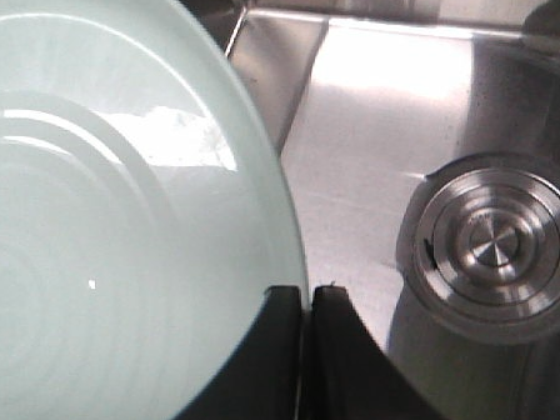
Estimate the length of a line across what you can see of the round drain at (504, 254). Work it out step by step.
Actual size: about 13.4 cm
Opposite edges: (504, 156), (504, 341)
Size in the image = 341 - 156 = 185 px
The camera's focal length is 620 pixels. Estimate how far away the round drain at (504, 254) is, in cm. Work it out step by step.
Distance from the camera = focal length * actual size / size in the image = 620 * 13.4 / 185 = 44.9 cm
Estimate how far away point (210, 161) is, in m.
0.156
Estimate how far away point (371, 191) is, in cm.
49.6
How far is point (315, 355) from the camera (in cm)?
9.9
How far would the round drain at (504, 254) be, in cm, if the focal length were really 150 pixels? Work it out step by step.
Distance from the camera = focal length * actual size / size in the image = 150 * 13.4 / 185 = 10.9 cm
